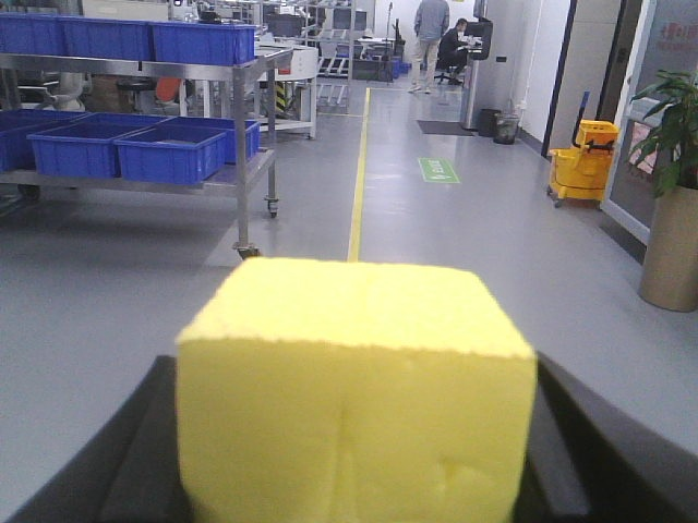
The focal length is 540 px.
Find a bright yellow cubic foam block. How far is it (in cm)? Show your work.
Pixel: (352, 392)
Edges: (177, 390), (533, 390)
Apparent size = 533 − 177 = 356 px
True size ≈ 5.0 cm
Distance from the camera = focal length × true size ÷ apparent size = 540 × 5.0 ÷ 356 = 7.6 cm
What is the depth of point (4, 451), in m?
1.373
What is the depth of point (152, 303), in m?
2.125
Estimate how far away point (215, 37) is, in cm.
222.2
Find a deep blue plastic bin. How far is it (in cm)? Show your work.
Pixel: (166, 153)
Edges: (118, 151), (224, 158)
Apparent size = √((224 − 118)² + (158 − 151)²) = 106 px
True size ≈ 46.0 cm
Distance from the camera = focal length × true size ÷ apparent size = 540 × 46.0 ÷ 106 = 234.3 cm
